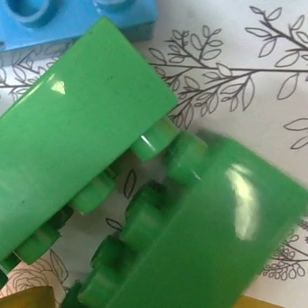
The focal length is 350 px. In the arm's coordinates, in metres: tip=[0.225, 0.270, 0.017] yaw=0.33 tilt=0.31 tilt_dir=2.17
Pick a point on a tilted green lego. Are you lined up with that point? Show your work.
Tilted green lego: pixel (185, 294)
Going straight down, the gripper lands at: (120, 301)
Error right in the picture ≈ 0.015 m
Error up in the picture ≈ 0.016 m
Picture right, in the arm's axes = (cos(yaw), sin(yaw)) = (cos(0.33), sin(0.33)) = (0.946, 0.324)
Picture up, in the arm's axes = (-sin(yaw), cos(yaw)) = (-0.324, 0.946)
Move = error right × picture right + error up × picture up = 0.015 × (0.946, 0.324) + 0.016 × (-0.324, 0.946) = (0.009, 0.020) m
Goal = tip + move = (0.225, 0.270) + (0.009, 0.020) = (0.234, 0.290) m
Distance to move = √(0.009² + 0.020²) = 0.022 m
Lined up (within 0.02 m)? 0.022 ≥ 0.02, so no
